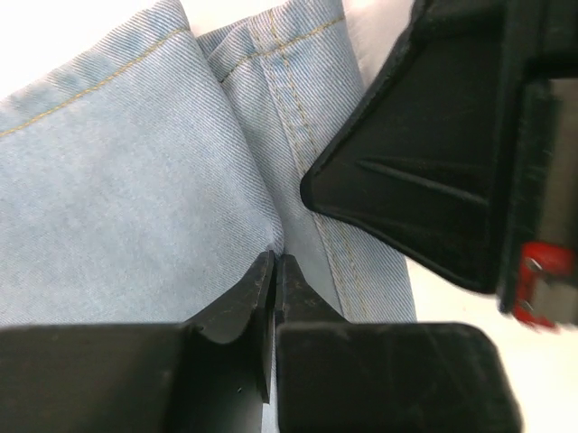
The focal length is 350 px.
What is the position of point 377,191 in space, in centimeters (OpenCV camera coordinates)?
(2.7, -0.8, 10.7)

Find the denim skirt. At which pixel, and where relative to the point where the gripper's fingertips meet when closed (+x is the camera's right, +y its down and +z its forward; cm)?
(135, 180), offset (-6.0, -3.2, -0.1)

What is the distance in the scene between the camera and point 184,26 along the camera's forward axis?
12.7 centimetres

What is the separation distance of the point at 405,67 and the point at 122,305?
0.151 meters

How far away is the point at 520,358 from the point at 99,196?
197 millimetres

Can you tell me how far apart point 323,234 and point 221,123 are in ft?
0.195

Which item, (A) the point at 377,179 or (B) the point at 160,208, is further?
(B) the point at 160,208

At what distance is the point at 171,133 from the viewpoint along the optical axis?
140mm

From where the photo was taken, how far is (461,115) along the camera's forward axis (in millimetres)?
78

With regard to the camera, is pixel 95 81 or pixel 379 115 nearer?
pixel 379 115

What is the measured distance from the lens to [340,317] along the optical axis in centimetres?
7.8

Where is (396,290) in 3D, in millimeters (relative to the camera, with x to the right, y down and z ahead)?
(45, 31, 148)

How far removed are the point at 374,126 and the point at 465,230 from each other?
37 mm

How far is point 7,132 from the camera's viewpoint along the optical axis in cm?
14.5

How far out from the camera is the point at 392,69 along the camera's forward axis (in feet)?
0.282

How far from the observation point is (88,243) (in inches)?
6.15

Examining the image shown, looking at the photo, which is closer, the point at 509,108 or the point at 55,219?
the point at 509,108

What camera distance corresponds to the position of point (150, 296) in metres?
0.160
